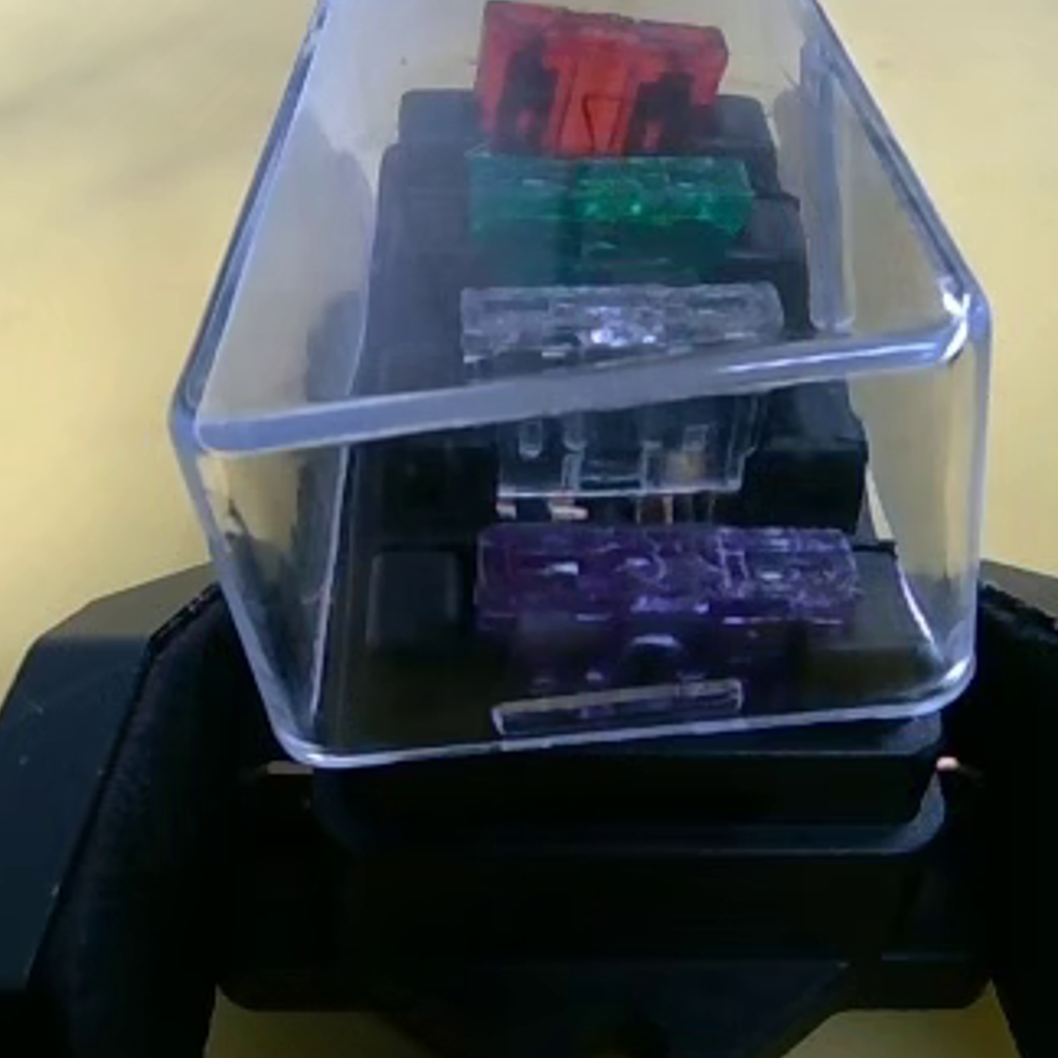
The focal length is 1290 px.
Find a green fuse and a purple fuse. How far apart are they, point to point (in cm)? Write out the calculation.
Green fuse: pixel (563, 220), depth ≈ 8.5 cm
Purple fuse: pixel (648, 612), depth ≈ 6.9 cm
Difference across the image ≈ 2.5 cm
Depth difference = 8.5 − 6.9 = 1.6 cm
Straight-line distance = √(difference across the image² + depth difference²) = √(2.5² + 1.6²) = 3.0 cm
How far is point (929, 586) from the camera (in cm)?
7.1
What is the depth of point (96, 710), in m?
0.068
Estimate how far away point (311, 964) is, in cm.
7.9
